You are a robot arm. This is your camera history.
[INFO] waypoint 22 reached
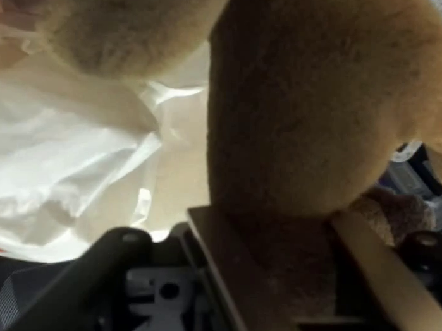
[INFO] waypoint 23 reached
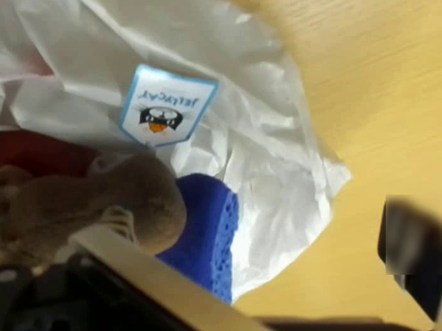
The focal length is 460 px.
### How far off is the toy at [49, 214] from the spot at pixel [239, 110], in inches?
3.5

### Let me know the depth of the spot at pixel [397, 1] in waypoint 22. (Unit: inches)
4.6

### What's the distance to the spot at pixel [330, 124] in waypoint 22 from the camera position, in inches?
4.7

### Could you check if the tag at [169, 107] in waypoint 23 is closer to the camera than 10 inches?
Yes.

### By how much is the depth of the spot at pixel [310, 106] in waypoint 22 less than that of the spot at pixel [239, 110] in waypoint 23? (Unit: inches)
2.9

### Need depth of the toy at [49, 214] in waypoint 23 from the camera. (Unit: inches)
7.1

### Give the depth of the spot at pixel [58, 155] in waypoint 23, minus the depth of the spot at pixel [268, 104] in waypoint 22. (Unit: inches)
3.8

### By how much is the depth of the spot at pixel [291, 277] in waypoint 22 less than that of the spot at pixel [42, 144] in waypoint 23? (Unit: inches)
3.9

